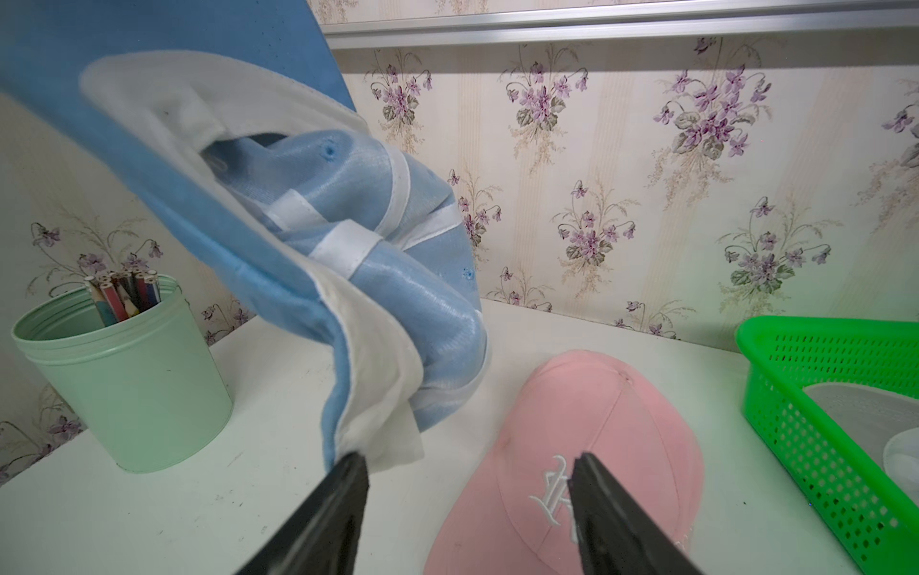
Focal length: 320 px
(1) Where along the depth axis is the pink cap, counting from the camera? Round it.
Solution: Around 25 cm
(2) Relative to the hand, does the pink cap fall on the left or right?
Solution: Right
